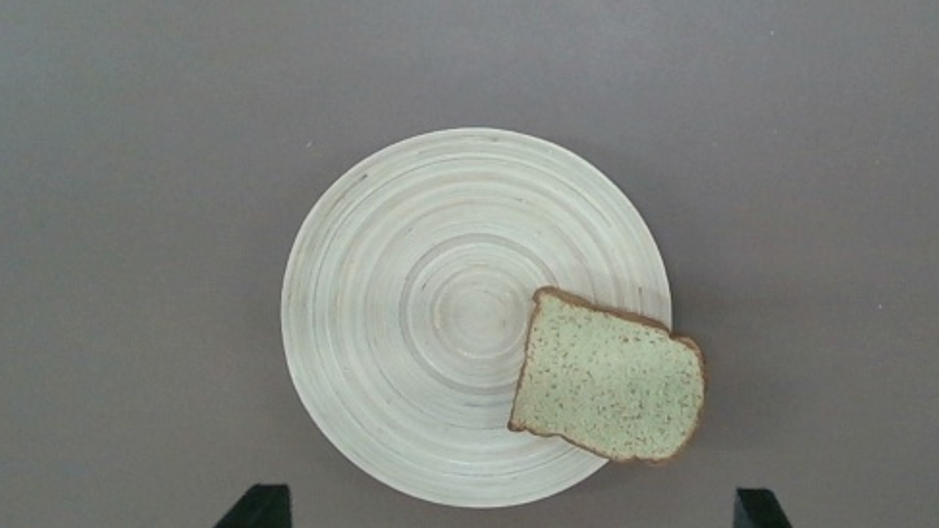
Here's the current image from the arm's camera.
Which way across the photo must the bread at pixel x=610, y=384 be dragged so that it reaches the plate at pixel x=423, y=255? Answer right or left.
Options: right | left
Answer: left
Would the fingertips overshoot the level of the plate at pixel x=423, y=255 were the gripper moved 1 m forward along its axis?
Options: Yes | No
Answer: Yes
Considering only the image's vertical axis, to reach the plate at pixel x=423, y=255, which way does the bread at pixel x=610, y=384 need to move?
Options: down | up
Answer: up
